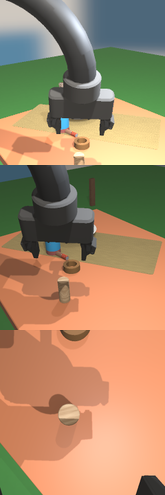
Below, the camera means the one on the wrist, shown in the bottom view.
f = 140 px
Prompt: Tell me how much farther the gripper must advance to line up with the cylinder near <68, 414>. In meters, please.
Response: ~0.105 m

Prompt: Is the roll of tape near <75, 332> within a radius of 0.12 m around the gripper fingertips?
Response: nope

